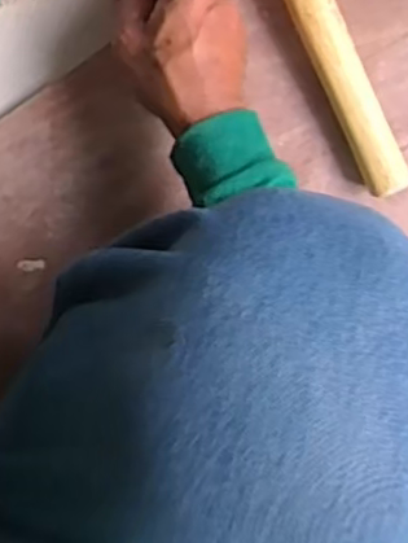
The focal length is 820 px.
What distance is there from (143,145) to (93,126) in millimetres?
43

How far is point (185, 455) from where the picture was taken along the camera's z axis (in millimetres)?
222

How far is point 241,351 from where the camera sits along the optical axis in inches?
8.57

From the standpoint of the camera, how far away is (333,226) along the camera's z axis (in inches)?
9.80

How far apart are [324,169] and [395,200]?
57mm

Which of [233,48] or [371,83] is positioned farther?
[371,83]

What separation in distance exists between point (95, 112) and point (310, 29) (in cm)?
17.0

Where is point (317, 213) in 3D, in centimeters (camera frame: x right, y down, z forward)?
(3.5, -1.8, 25.4)

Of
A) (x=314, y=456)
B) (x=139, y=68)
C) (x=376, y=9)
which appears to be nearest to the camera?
(x=314, y=456)

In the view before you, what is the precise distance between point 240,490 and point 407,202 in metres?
0.450

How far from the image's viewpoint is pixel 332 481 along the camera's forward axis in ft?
0.715

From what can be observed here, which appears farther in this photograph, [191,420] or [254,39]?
[254,39]

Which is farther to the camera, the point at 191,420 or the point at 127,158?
the point at 127,158

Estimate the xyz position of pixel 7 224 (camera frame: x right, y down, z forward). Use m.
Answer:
(-0.153, -0.036, 0.635)

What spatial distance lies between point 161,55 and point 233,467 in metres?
0.343

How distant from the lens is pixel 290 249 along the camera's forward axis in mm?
236

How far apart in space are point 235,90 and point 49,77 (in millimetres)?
161

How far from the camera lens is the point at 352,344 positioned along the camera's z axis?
225 mm

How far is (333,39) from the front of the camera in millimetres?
562

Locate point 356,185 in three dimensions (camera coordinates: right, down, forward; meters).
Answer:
(0.116, -0.066, 0.632)

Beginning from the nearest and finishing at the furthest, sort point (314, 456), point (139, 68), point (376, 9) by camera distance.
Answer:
point (314, 456) < point (139, 68) < point (376, 9)

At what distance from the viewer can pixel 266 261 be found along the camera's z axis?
0.758 feet

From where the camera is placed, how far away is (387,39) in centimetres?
60.2
